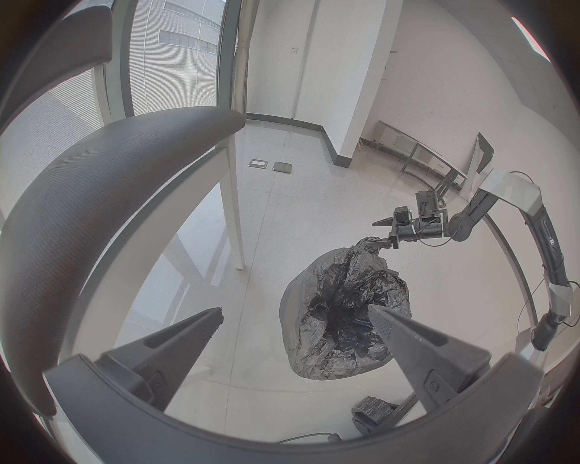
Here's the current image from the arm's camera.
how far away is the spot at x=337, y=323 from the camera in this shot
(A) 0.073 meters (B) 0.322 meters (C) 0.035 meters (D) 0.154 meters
B
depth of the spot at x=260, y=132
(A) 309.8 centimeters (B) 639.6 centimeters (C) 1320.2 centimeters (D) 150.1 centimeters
D
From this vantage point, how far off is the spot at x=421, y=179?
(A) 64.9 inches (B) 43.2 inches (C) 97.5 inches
A
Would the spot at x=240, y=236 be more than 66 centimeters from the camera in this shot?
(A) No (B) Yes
A
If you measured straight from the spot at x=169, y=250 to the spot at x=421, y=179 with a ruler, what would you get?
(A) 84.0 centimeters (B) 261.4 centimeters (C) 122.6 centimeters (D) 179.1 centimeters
B
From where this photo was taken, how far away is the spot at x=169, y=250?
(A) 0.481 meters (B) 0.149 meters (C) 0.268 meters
A
